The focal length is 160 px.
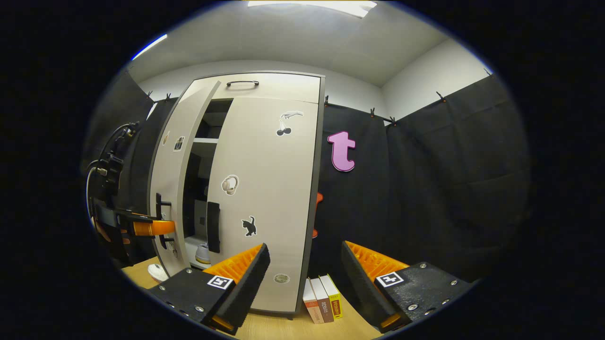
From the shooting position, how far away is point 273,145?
0.344 meters

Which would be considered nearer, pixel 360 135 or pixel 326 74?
pixel 360 135

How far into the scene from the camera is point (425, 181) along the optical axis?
616 mm

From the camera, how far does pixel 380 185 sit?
0.802 metres

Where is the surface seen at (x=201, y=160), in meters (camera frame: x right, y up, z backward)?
(-0.493, 0.071, -0.606)

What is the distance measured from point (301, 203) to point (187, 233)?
56.4 centimetres

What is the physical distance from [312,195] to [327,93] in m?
1.322

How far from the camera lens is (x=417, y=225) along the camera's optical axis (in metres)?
0.590

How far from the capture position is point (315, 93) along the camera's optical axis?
0.394m

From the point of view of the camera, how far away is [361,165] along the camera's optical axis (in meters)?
0.808

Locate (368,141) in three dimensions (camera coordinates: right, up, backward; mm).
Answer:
(403, 228, -852)

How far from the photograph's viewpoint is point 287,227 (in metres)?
0.318

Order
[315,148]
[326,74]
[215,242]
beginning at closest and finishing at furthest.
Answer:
[215,242]
[315,148]
[326,74]

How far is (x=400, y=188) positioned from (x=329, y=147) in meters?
0.526

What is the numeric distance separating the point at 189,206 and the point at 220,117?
46.6cm

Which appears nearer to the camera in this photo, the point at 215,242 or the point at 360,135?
the point at 215,242

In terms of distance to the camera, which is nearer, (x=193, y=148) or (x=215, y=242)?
(x=215, y=242)

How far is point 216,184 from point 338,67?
185.1 centimetres

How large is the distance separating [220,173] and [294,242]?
25.0 cm

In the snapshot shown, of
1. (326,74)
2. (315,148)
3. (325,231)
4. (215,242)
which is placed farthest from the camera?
(326,74)

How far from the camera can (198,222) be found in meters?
0.534

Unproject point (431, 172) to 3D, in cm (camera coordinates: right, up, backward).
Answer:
(68.3, 1.0, -58.9)

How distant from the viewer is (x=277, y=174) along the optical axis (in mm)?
334
